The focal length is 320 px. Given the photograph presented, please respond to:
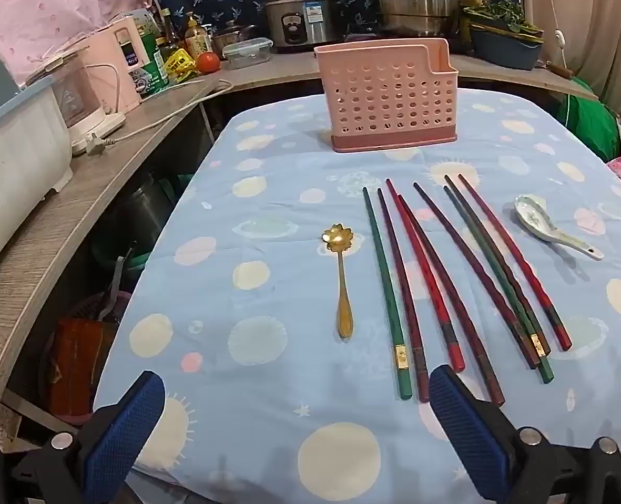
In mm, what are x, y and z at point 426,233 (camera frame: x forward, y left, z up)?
(300, -112, 19)

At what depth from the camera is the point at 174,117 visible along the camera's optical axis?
510 mm

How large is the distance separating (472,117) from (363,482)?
1.814 ft

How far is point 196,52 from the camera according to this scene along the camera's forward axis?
0.951 meters

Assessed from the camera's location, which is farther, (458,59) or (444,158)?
(458,59)

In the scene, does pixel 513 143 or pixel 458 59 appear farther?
pixel 458 59

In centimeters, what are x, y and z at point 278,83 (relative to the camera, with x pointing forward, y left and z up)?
(70.4, 7.2, 40.8)

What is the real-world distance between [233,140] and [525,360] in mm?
533

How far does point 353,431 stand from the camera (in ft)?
0.602

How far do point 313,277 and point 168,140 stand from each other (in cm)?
65.6

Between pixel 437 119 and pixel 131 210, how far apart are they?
587 mm

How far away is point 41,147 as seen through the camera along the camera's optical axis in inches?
12.89

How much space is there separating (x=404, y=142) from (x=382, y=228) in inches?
7.07

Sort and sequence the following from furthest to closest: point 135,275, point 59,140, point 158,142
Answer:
point 135,275 → point 158,142 → point 59,140

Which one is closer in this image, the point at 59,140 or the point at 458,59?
the point at 59,140

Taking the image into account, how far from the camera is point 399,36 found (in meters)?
0.788

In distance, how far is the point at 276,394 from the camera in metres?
0.210

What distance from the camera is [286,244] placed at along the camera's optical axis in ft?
1.044

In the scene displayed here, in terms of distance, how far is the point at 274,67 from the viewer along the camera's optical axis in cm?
78.0

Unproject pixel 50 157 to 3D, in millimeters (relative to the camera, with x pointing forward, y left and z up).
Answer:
(346, 378, 148)

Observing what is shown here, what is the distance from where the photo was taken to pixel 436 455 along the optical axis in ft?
0.528

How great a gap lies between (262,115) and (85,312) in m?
0.550

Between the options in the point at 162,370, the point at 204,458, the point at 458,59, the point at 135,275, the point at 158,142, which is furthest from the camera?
the point at 458,59
